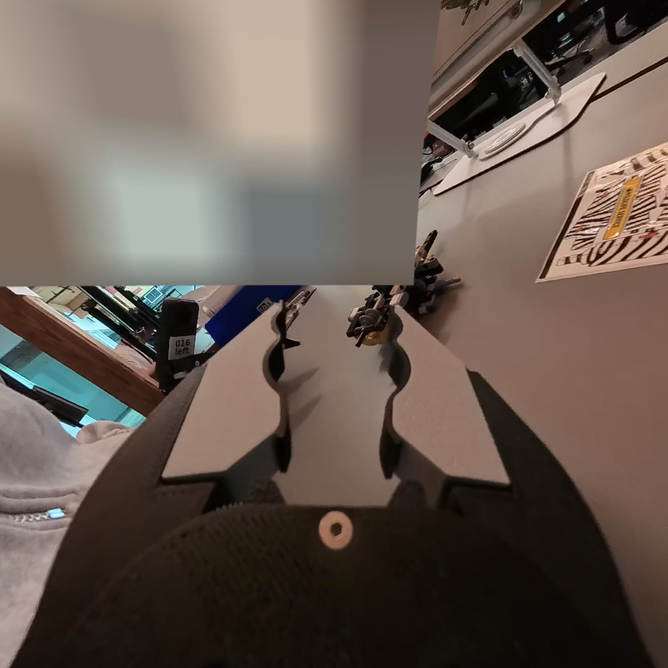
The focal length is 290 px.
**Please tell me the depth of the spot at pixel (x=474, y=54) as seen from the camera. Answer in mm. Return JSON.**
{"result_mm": 340}

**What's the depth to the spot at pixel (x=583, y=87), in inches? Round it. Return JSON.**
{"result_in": 16}

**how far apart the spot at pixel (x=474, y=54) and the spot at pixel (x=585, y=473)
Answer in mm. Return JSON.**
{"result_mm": 458}

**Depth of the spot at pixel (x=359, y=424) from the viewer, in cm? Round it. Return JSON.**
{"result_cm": 23}

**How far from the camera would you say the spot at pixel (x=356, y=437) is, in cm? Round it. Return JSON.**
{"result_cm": 22}

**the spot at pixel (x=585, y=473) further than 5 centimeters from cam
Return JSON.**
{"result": true}

